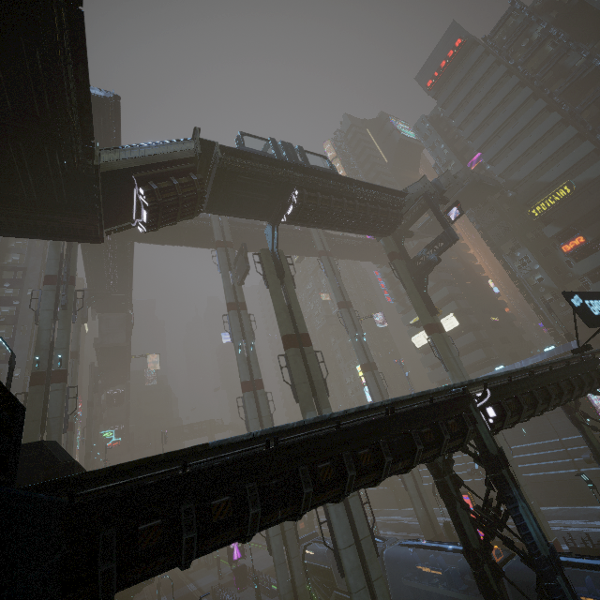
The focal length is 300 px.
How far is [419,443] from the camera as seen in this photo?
30.0 ft

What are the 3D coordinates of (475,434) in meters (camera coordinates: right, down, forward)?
(6.41, 4.91, 10.95)

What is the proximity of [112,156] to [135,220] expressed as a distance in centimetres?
374

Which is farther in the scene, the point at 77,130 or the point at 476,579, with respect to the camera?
the point at 77,130

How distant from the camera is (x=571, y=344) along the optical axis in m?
30.4

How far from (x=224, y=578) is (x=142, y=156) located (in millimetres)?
51778

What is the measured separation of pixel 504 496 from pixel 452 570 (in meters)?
11.2

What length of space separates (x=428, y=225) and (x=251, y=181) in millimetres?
37747

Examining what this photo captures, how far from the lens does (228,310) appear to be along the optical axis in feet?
108

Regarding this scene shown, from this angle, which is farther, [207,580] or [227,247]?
[207,580]

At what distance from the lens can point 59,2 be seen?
10.1 meters

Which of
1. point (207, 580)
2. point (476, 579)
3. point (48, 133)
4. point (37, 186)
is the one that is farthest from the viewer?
point (207, 580)

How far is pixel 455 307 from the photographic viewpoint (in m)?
52.4

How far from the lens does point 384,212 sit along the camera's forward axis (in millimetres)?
27531

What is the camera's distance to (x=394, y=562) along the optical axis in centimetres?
1941

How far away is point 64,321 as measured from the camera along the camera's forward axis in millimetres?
25391

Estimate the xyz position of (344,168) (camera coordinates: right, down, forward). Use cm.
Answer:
(1182, -3496, 7962)

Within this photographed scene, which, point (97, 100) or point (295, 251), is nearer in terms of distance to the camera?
point (97, 100)

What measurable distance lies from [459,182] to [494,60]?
2412 cm

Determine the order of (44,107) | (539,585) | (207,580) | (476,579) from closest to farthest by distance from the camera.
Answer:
(539,585) < (476,579) < (44,107) < (207,580)

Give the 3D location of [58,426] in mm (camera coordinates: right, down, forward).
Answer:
(-17427, 9102, 21656)

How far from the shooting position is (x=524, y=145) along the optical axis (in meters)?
41.5

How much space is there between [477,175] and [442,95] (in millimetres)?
20915
